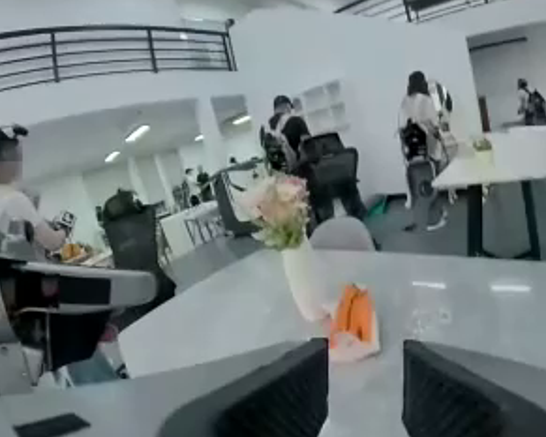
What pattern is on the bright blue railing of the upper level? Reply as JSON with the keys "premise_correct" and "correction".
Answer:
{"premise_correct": false, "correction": "The railing of the upper level is black, not bright blue."}
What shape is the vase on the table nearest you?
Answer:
Tall and slender
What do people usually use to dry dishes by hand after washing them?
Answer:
A dish towel
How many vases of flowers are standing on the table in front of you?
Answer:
There is one vase of flowers on the table.
I need the actual distance from point (376, 2) to the orange packet at (357, 316), not the on-screen one.
Answer:
6.20 metres.
Check the photo: how much farther is point (199, 359) than point (387, 372)?
Answer:
0.22 metres.
Is point (376, 2) more in the foreground than the orange packet at (357, 316)? Answer yes or no.
Answer:
No.
